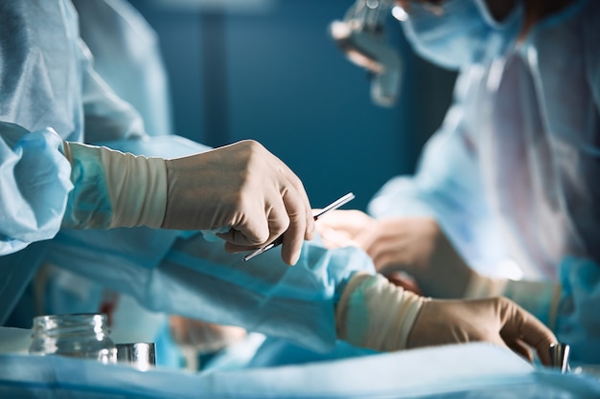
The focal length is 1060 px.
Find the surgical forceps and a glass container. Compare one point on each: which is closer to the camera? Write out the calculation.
Surgical forceps: pixel (314, 216), depth ≈ 109.9 cm
Glass container: pixel (74, 337), depth ≈ 90.6 cm
Depths: 90.6 < 109.9
Answer: glass container
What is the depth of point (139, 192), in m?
0.96
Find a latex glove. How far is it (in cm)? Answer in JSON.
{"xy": [192, 194], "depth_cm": 96.7}
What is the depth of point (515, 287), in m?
1.34
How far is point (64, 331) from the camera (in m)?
0.90
